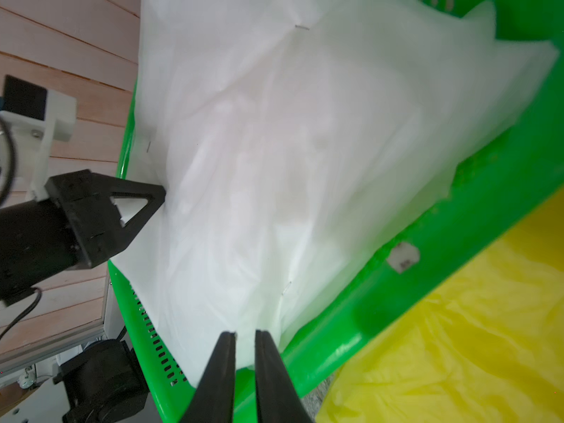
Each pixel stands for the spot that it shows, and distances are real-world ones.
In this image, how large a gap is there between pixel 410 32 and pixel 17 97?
0.235 meters

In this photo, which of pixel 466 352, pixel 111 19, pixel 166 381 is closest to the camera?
pixel 466 352

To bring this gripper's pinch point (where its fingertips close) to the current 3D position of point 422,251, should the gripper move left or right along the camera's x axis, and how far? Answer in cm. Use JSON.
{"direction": "right", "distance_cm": 6.4}

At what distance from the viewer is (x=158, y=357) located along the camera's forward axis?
0.776ft

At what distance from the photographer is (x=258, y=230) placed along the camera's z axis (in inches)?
5.58

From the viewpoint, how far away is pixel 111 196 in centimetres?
15.6

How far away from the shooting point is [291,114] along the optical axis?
0.123 m

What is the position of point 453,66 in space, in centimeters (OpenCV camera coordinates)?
(5.9, -4.8, 9.2)

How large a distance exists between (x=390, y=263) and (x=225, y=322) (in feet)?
0.379

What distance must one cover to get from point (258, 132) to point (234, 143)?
21 millimetres

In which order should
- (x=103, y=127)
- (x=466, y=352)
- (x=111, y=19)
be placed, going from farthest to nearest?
1. (x=103, y=127)
2. (x=111, y=19)
3. (x=466, y=352)

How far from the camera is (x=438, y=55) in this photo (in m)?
0.094

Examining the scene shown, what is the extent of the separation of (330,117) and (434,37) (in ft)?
0.139

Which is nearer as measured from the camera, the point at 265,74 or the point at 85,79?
the point at 265,74

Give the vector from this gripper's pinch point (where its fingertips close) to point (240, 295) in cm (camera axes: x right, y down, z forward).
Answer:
(-1.6, 0.1, 5.8)

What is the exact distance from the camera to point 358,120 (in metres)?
0.104

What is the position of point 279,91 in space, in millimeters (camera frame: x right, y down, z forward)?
(-2, -60, 128)

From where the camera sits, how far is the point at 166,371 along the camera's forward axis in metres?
0.230

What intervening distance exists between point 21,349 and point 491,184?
78.6 centimetres

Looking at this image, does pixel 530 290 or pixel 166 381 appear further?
pixel 166 381

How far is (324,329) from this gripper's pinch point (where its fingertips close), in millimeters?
42

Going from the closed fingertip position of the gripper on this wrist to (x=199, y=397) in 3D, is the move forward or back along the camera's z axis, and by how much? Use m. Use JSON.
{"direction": "back", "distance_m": 0.031}

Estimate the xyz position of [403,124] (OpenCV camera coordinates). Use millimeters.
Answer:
(45, -31, 96)

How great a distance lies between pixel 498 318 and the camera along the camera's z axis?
0.146 m

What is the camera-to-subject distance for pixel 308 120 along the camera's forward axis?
0.117 m

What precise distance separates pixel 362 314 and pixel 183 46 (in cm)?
20.1
